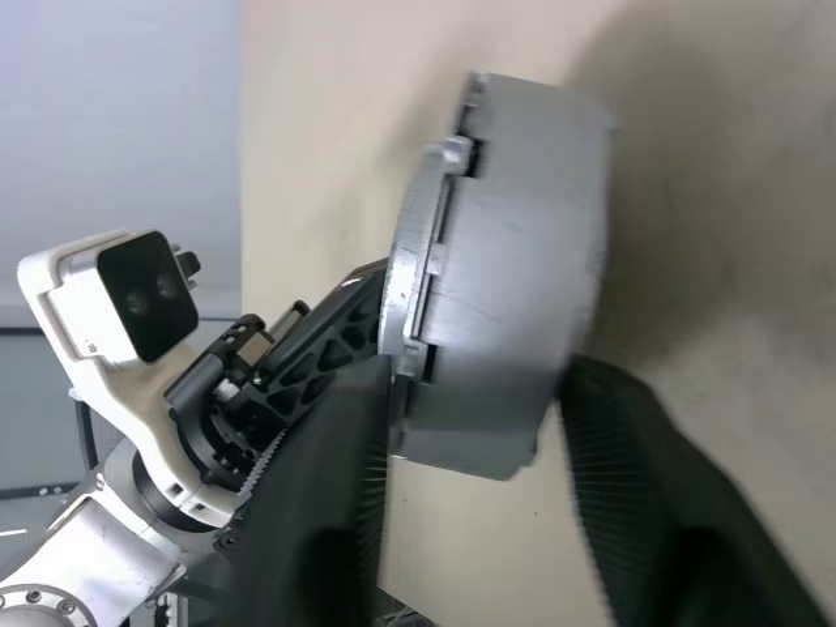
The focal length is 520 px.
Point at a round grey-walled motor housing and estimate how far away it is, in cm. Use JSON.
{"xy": [494, 271], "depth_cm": 8.4}
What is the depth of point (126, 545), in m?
0.202
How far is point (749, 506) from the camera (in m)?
0.064
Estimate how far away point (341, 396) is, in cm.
7.3
